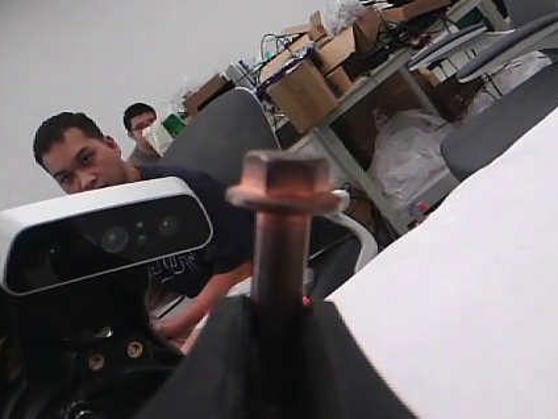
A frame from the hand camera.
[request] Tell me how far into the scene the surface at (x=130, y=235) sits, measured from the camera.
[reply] Roughly 0.6 feet
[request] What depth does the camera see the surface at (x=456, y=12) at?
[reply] Roughly 6.6 feet
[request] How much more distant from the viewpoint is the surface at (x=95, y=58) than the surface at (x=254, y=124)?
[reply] Roughly 5.6 feet
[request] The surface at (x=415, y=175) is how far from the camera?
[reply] Roughly 7.5 feet
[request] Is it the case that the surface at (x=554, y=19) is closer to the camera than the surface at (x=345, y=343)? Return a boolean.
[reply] False
